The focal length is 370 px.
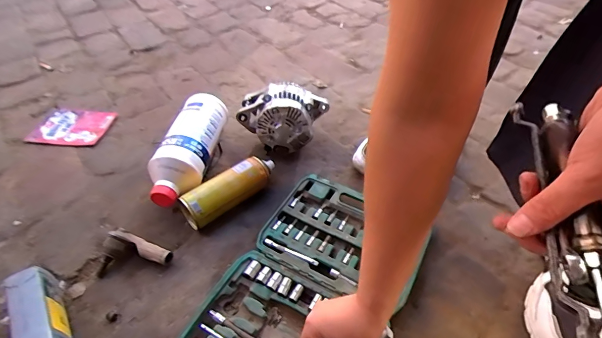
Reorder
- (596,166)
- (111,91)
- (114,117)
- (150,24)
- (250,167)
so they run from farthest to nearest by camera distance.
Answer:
(150,24), (111,91), (114,117), (250,167), (596,166)

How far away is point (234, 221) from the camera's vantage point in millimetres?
682

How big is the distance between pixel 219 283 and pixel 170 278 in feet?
0.323

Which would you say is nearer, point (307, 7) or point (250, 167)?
point (250, 167)

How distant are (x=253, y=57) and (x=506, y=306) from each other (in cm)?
88.6

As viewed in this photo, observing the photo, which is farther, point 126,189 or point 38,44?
point 38,44

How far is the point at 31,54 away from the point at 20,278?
1.085m

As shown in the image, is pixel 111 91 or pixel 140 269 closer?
pixel 140 269

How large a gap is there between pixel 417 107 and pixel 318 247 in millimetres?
367

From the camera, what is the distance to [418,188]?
1.073 ft

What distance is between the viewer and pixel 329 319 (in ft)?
1.372

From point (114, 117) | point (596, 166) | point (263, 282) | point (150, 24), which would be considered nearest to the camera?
point (596, 166)

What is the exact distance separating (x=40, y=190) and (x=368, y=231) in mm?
722

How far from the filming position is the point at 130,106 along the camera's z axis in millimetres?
983

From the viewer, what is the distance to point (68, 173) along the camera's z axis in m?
0.779

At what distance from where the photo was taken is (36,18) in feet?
4.767

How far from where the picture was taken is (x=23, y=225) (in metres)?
0.701

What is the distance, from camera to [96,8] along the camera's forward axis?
53.83 inches

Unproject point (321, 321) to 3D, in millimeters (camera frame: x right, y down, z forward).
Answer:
(24, 175, 422)

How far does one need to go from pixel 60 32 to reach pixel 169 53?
46.0cm

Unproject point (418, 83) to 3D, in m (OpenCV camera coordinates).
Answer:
(0.088, -0.063, 0.274)

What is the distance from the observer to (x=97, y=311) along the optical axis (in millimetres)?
569

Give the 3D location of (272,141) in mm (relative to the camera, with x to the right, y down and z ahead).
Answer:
(-59, -58, 758)
